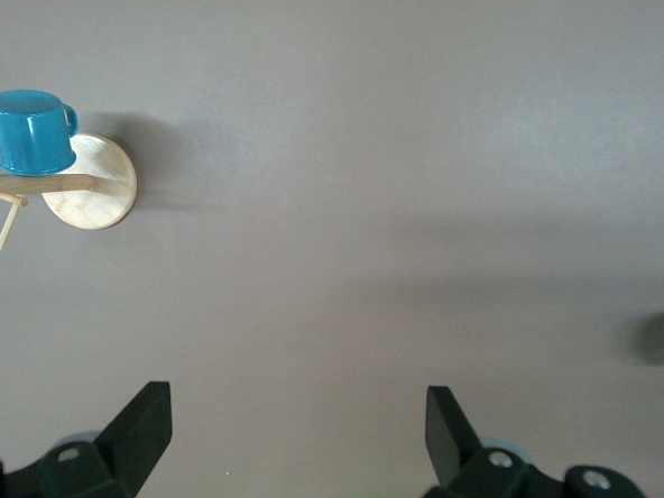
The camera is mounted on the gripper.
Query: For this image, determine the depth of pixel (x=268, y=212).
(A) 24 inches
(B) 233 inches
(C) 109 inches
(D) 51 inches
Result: A
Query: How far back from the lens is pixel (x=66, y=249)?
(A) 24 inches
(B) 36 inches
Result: A
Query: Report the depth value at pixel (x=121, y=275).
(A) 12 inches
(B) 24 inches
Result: B
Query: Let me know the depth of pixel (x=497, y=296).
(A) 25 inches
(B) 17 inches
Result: A
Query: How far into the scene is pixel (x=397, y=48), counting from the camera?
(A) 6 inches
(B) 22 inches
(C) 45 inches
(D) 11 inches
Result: B
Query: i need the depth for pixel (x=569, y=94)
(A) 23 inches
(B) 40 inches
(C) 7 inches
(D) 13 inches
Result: A
